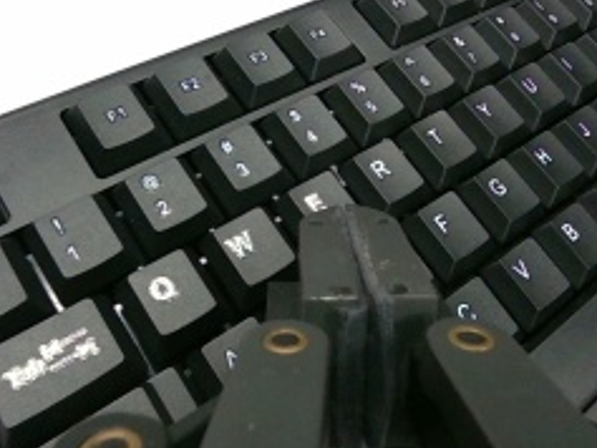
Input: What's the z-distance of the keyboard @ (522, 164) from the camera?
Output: around 139 mm
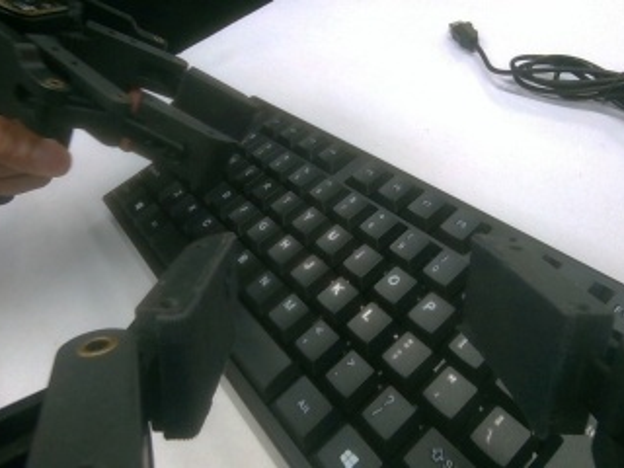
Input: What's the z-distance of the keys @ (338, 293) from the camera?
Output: around 176 mm
